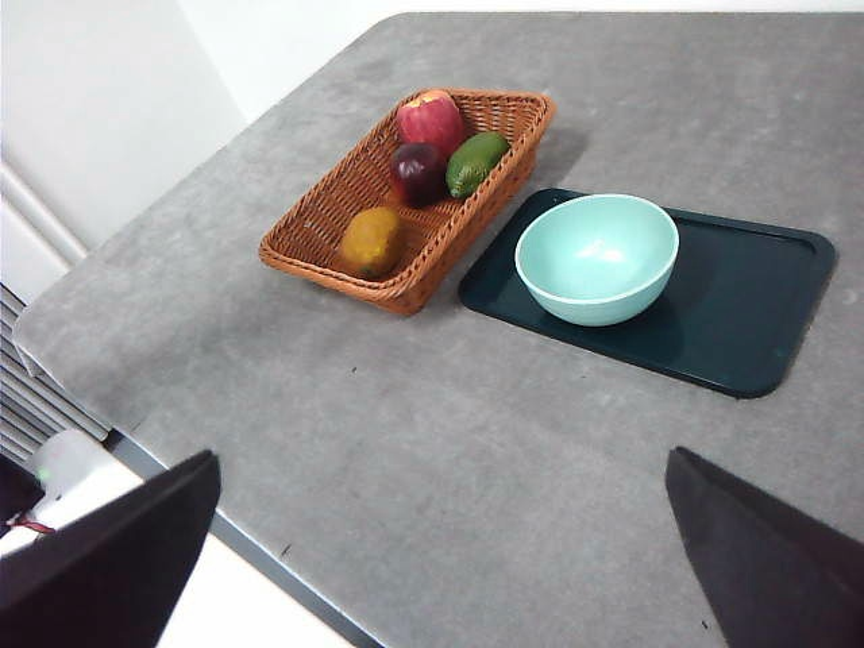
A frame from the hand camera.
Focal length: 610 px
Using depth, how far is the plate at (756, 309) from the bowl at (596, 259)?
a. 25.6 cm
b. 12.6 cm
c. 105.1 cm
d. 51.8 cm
b

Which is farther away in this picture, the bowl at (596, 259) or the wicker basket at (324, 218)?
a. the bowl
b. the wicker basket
b

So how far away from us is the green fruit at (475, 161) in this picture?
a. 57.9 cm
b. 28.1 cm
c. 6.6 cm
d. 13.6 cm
a

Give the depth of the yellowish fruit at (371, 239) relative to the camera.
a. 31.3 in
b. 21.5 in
b

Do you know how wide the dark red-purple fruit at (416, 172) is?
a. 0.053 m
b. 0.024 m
a

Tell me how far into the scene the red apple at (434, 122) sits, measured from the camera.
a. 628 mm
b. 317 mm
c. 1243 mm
a

